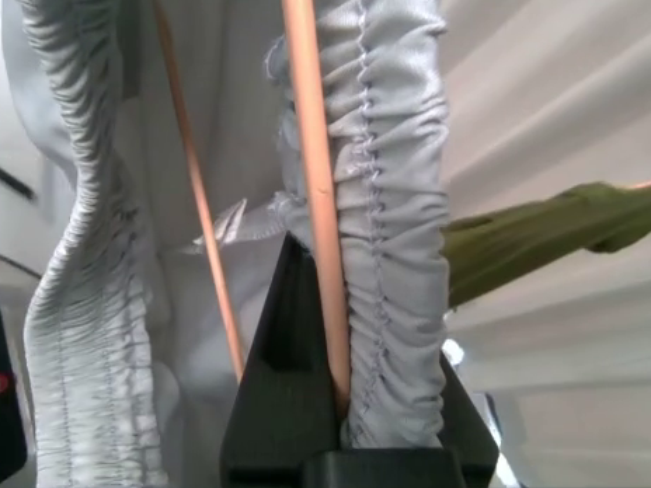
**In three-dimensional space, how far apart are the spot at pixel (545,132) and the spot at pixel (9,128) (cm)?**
128.7

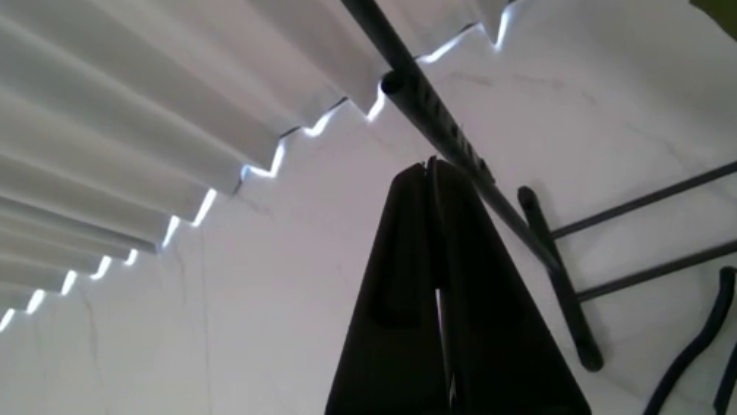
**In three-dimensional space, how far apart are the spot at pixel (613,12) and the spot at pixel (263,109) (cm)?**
100.5

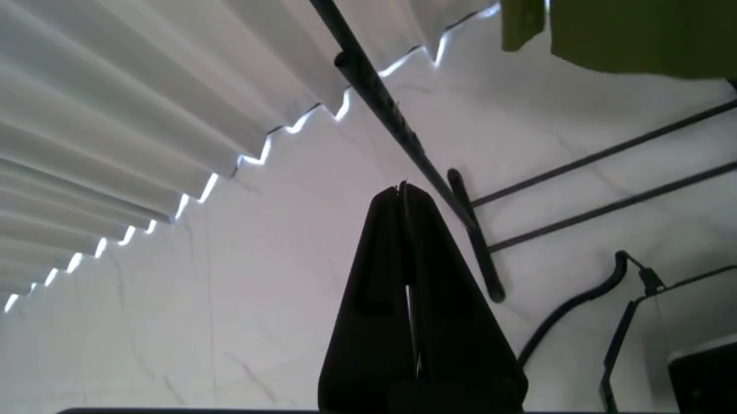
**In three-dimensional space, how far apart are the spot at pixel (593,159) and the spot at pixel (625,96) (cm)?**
21.2

